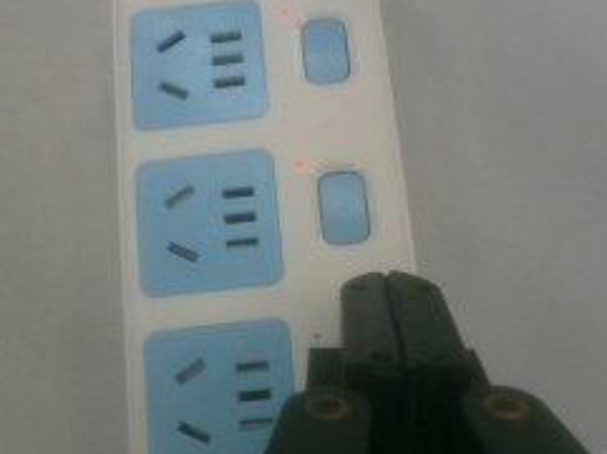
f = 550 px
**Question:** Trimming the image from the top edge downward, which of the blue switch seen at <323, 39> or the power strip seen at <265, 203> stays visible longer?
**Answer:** the power strip

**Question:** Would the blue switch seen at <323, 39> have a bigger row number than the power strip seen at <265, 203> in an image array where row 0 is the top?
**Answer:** no

